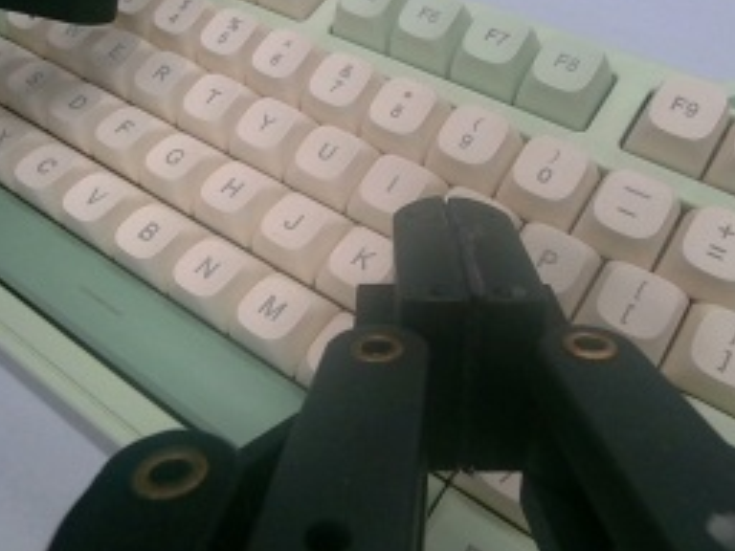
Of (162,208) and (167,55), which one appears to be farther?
(167,55)

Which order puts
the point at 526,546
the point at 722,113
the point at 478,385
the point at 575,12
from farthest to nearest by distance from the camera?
the point at 575,12 > the point at 722,113 > the point at 526,546 > the point at 478,385

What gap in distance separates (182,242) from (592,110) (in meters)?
0.100

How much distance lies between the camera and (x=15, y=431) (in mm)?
158

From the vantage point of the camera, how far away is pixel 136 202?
15.0 centimetres

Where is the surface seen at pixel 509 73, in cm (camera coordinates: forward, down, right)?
(14.6, -4.8, 3.4)

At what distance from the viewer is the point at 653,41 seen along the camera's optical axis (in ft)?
0.638

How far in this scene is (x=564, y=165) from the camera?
13.1cm

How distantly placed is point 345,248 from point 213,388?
0.039 metres

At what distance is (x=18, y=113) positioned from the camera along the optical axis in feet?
0.583

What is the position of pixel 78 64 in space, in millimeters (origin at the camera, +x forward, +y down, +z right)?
(179, -60, -82)

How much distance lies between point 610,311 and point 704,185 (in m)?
0.039

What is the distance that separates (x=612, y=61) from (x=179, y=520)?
5.73 inches

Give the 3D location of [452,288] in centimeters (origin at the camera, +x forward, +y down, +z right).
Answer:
(6.8, 0.1, 0.9)

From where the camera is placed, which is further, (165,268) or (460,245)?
(165,268)

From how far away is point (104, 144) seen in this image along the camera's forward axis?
160 millimetres

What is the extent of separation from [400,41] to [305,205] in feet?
0.173

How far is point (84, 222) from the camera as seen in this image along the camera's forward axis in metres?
0.149

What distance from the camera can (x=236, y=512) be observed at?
5.1 cm

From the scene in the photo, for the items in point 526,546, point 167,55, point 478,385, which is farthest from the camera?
point 167,55

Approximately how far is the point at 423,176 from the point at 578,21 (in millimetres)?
108

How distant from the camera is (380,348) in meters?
0.066
